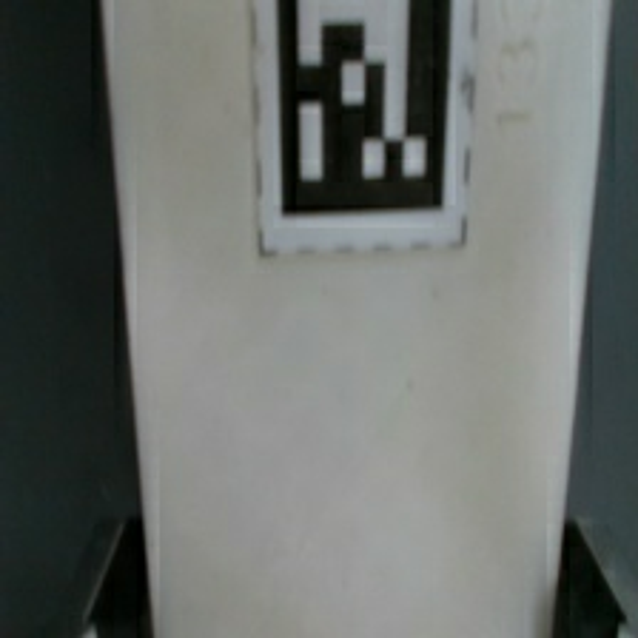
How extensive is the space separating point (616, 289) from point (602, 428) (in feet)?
0.10

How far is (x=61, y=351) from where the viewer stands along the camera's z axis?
0.15 meters

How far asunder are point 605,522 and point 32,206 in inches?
8.51

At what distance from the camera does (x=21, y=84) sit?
13.8 cm

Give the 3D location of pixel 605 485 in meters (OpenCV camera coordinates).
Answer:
(0.108, 0.037, 0.174)

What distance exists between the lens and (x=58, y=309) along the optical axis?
0.15 m

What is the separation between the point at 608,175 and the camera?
152 millimetres

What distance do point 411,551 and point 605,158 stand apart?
4.86 inches

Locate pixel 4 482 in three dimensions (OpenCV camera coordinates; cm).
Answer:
(-11.5, 3.4, 16.2)

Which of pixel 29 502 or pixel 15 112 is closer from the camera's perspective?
pixel 15 112

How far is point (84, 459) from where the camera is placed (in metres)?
0.16

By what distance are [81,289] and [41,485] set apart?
47 mm

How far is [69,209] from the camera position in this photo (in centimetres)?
14.5

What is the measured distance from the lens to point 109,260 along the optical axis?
0.15 m

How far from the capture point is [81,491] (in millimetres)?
164

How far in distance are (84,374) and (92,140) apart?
46 millimetres

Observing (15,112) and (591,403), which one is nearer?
(15,112)

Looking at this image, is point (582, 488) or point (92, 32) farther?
point (582, 488)

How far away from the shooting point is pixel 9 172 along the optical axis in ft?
0.47

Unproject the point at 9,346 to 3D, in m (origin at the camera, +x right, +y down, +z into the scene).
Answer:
(-0.106, 0.006, 0.153)
